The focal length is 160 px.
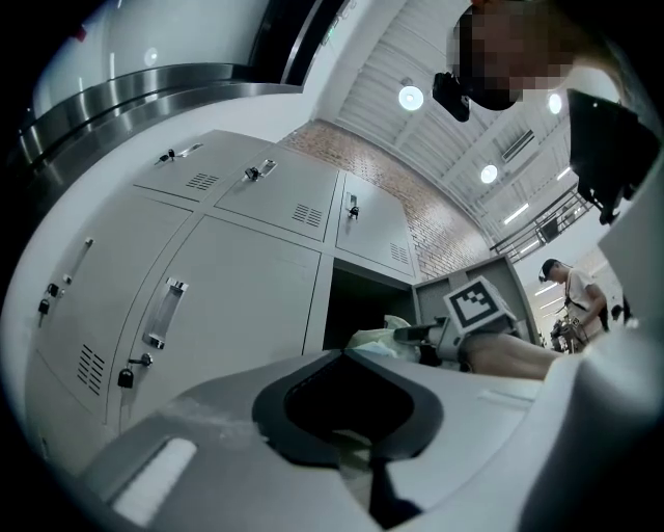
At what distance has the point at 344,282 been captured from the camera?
0.39m

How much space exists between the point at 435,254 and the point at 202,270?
1.75 meters

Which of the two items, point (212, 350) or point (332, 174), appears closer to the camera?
point (212, 350)

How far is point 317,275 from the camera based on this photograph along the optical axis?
301mm

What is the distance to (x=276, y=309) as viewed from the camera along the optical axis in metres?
0.24

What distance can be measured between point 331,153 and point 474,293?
2101 millimetres

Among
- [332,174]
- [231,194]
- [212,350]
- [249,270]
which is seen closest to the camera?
[212,350]

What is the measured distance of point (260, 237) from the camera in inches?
11.35

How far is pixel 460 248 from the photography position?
6.162ft

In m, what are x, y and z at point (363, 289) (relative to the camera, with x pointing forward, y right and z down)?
(0.415, 0.079, 0.058)

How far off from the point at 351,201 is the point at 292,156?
288 millimetres

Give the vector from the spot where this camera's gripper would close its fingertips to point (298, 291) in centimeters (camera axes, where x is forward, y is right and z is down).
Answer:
(15.8, -7.1, -1.2)

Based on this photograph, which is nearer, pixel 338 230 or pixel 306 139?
pixel 338 230

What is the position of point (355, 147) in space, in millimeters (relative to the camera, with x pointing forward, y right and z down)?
(2224, 351, -2018)

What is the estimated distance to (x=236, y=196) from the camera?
31.0 cm

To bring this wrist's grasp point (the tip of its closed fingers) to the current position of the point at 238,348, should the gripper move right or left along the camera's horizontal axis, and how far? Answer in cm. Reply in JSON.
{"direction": "left", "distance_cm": 14.3}

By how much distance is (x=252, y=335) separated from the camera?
0.20 m

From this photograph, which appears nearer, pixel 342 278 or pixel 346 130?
pixel 342 278

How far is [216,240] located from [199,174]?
0.794 feet

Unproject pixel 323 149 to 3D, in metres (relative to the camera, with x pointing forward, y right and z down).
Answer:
(1.658, -0.137, -1.464)

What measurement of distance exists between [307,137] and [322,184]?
1.94m

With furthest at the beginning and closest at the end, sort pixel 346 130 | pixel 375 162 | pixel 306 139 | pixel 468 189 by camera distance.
pixel 468 189, pixel 346 130, pixel 375 162, pixel 306 139

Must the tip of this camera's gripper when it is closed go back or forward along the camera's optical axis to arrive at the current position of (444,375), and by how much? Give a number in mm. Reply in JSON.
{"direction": "back", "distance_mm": 50}

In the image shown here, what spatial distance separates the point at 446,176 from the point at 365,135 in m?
2.43

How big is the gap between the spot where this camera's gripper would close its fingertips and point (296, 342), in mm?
146

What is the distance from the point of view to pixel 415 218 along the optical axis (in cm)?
162.8

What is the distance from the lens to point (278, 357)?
202 mm
